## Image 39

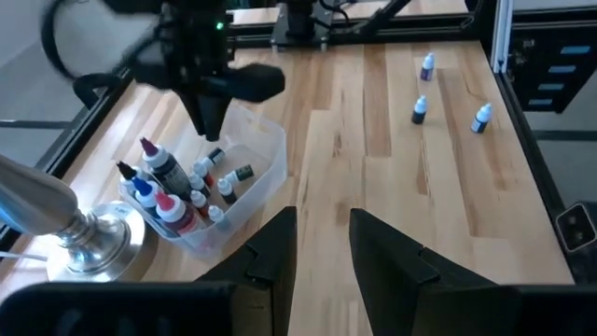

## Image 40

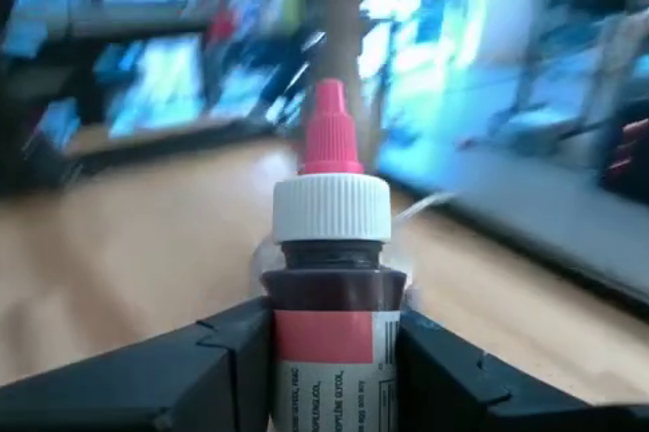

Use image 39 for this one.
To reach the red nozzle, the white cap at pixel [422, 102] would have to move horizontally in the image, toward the left.
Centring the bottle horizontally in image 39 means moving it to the right.
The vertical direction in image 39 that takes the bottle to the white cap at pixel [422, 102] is up.
